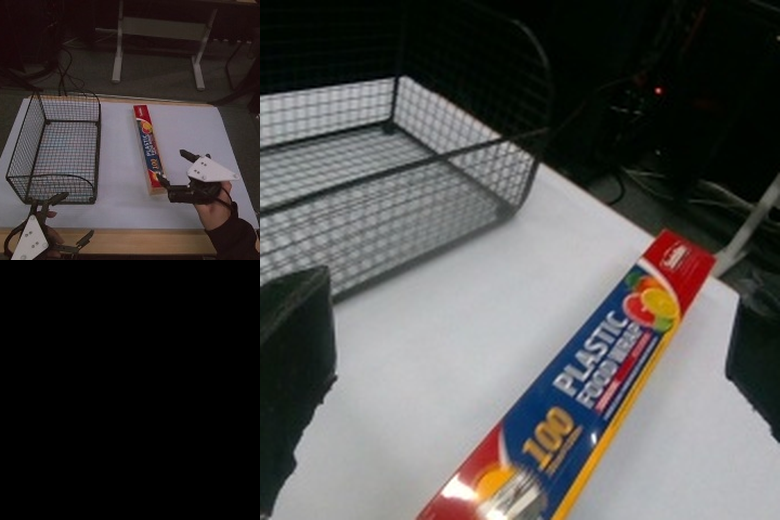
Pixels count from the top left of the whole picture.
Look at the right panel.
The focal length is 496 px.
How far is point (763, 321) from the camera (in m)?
0.084
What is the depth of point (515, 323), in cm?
38.8
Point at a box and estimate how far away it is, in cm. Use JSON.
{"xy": [592, 387], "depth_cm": 28.8}
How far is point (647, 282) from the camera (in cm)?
37.9
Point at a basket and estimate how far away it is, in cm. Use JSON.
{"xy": [283, 171], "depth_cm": 46.1}
